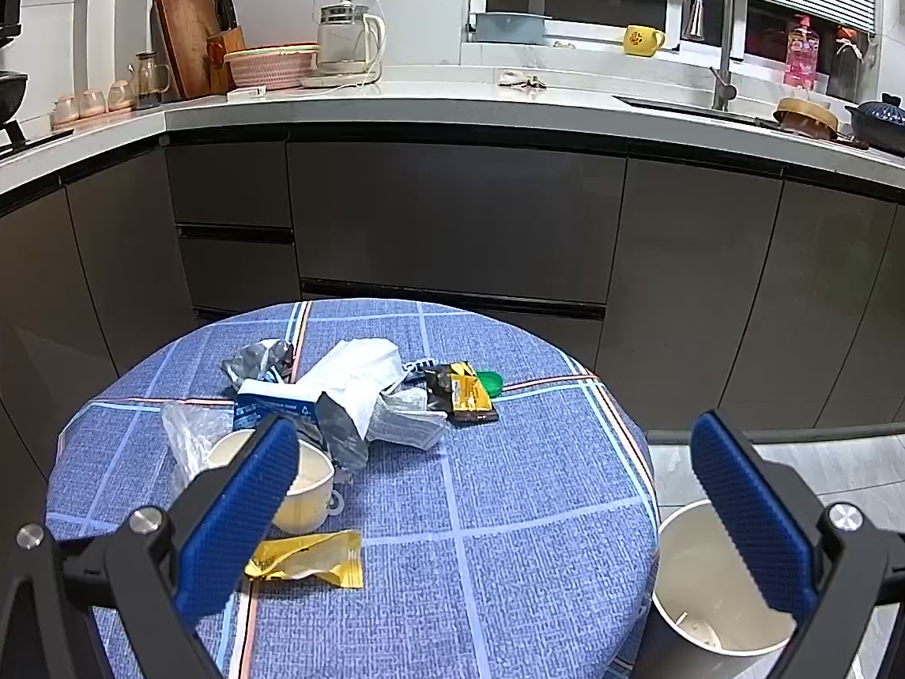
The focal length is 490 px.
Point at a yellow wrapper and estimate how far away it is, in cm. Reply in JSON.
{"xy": [330, 556], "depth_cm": 27.1}
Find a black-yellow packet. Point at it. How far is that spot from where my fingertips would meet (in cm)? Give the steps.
Where the fingertips would meet: pixel (502, 411), depth: about 12.9 cm
Black-yellow packet: pixel (454, 388), depth: about 43.1 cm
Forward = object depth - fingertip depth = 43.1 - 12.9 = 30.2 cm
Right of the fingertips: about -4.1 cm
Down from the fingertips: about 6.4 cm
Distance = sqrt(forward^2 + right^2 + down^2) = sqrt(30.2^2 + (-4.1)^2 + 6.4^2) = 31.1 cm
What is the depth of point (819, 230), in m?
0.87
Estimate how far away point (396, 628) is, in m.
0.24
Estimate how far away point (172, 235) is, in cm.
99.5
